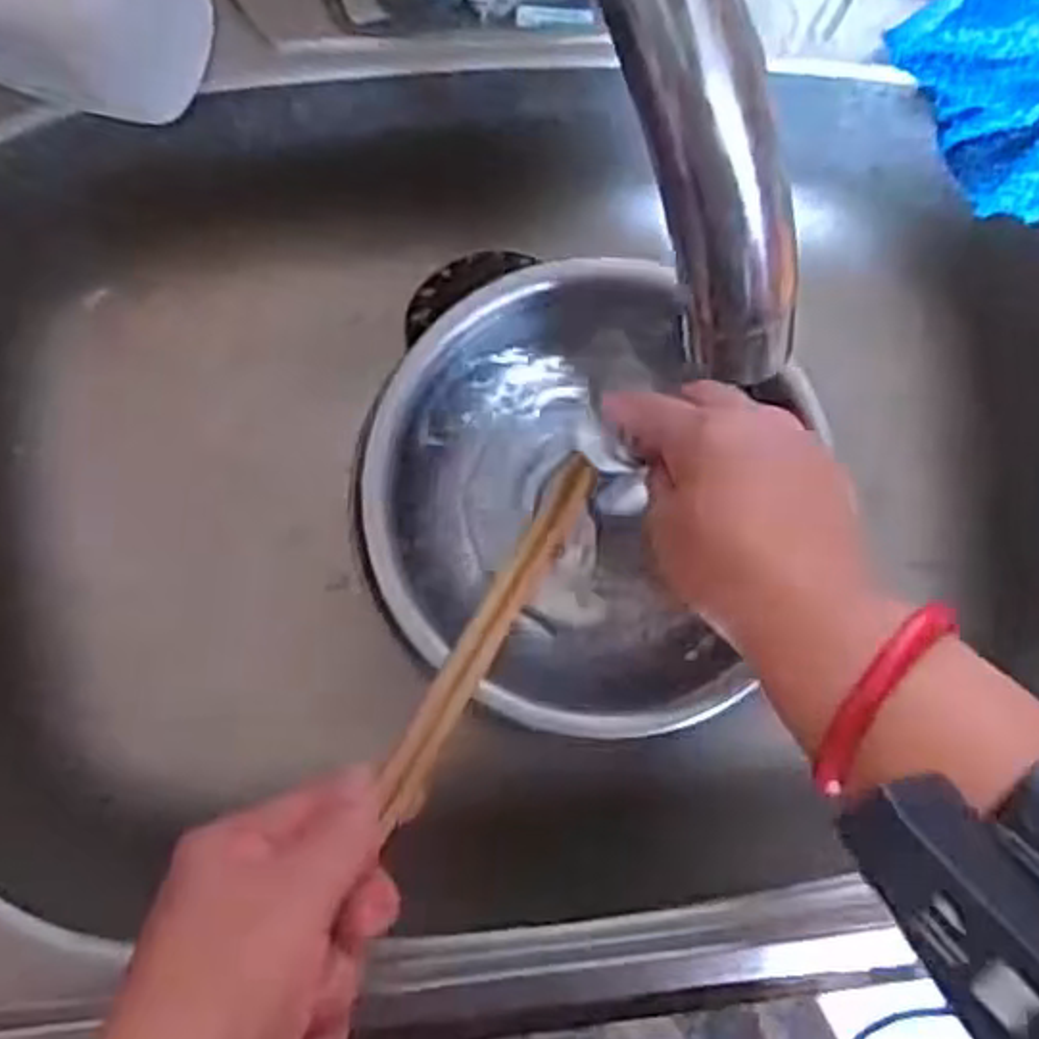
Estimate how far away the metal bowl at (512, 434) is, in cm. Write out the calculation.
Edge pixels: (575, 257), (575, 739)
True span ≈ 19.8 cm
Span in the image = 739 - 257 = 482 px
Focal length ≈ 1200 px
Distance = focal length × true span / span in the image = 1200 × 19.8 / 482 = 49.3 cm
